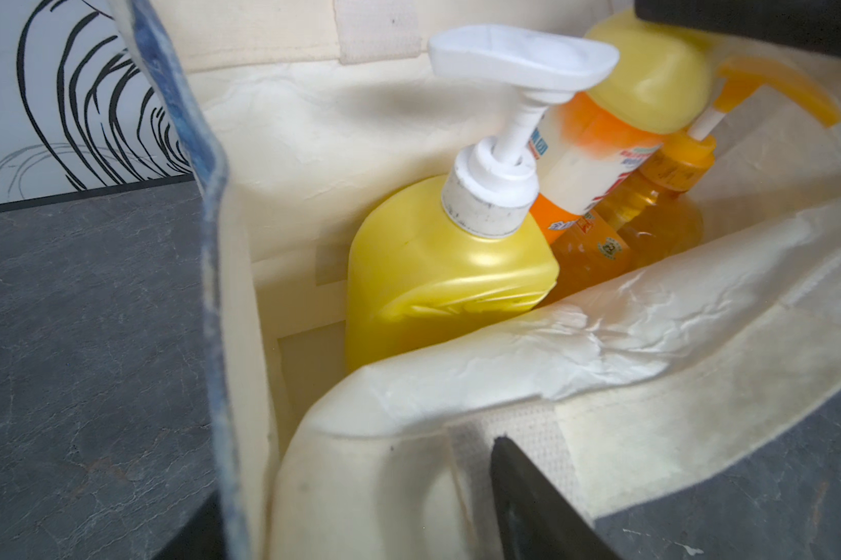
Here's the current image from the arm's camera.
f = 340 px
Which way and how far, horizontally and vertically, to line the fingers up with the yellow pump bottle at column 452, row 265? Right: 2.9 centimeters, then up: 2.0 centimeters.
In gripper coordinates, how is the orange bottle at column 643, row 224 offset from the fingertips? Right: 17.7 centimeters, then up: 0.2 centimeters, then forward: 15.4 centimeters.
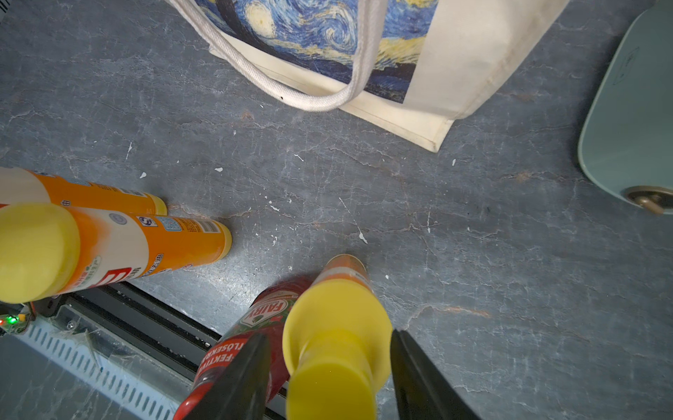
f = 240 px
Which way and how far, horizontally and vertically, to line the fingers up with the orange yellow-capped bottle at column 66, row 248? Left: 15.1 centimeters, then up: 0.9 centimeters.
